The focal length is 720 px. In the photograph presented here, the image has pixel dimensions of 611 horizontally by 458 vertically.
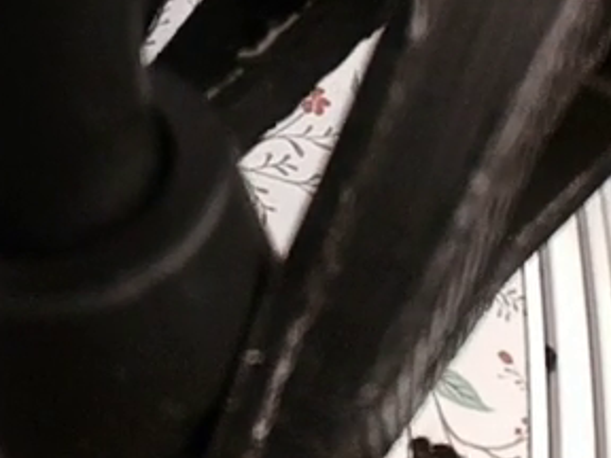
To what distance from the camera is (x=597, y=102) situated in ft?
0.25

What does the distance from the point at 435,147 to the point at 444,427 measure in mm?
316

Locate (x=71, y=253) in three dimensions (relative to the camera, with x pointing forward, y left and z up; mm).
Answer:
(36, 12, -1)

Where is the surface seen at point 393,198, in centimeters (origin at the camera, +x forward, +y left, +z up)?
(3.9, -0.5, 0.2)

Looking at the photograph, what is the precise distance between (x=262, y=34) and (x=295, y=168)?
0.28 metres

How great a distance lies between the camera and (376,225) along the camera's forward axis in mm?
39

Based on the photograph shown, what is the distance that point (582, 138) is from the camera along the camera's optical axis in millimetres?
75

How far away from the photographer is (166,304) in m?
0.04

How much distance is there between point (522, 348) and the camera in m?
0.36

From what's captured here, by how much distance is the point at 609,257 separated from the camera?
0.40 m

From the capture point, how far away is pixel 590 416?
0.35m

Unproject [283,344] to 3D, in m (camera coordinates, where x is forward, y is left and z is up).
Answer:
(0.041, 0.001, -0.007)

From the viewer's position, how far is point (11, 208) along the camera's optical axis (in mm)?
35

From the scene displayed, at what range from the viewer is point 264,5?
89 millimetres

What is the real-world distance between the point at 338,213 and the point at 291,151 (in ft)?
1.10
